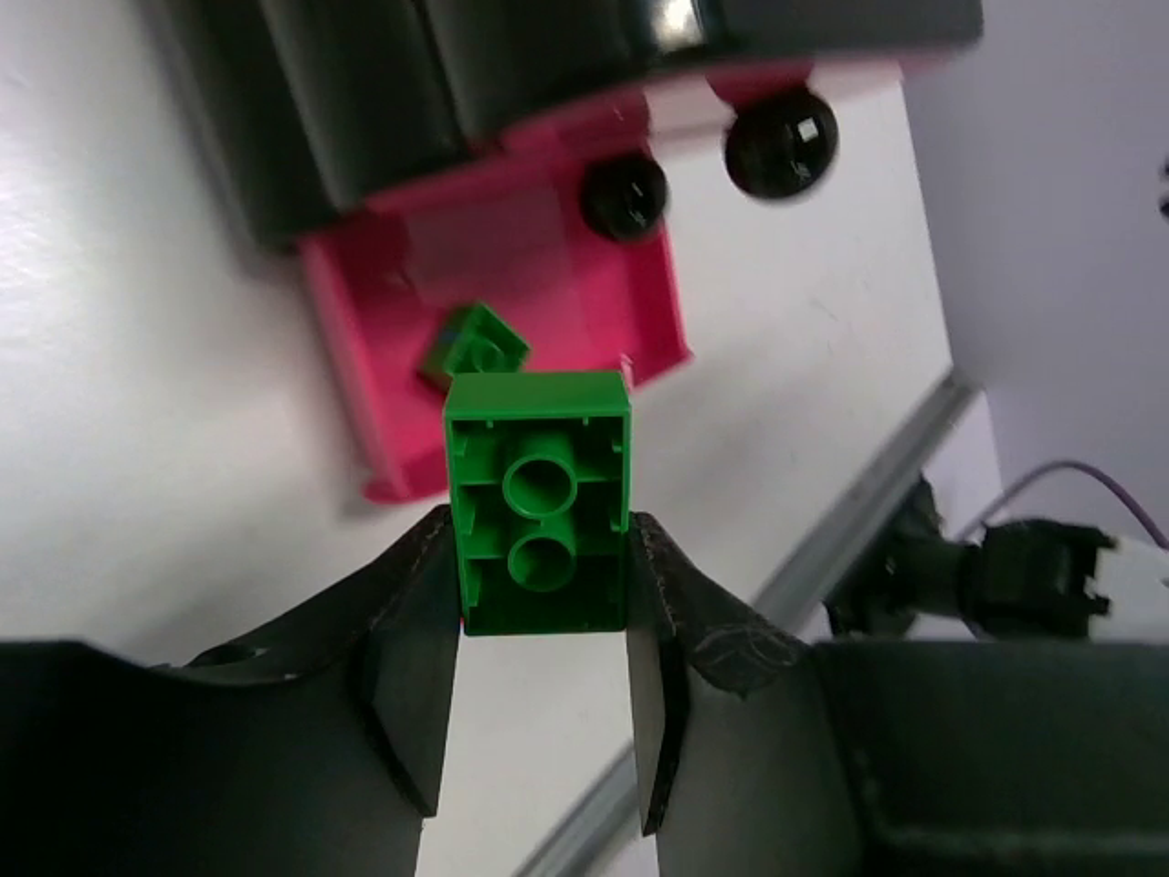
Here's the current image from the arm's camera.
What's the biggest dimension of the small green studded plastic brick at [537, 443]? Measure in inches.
It measures roughly 2.0 inches.
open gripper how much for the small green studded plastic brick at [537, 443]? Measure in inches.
Maybe 1.3 inches.
